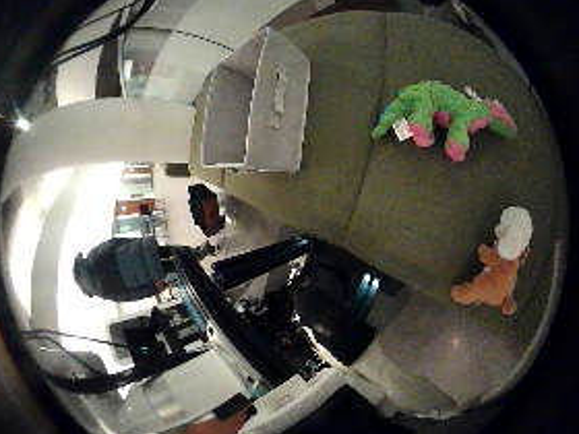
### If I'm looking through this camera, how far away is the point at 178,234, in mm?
3216 mm

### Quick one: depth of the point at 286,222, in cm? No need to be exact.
46 cm

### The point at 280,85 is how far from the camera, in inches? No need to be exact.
11 in

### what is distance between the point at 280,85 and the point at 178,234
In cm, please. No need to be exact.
402 cm

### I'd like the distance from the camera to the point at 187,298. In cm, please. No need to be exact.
34 cm

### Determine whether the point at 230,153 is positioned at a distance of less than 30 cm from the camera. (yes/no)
no

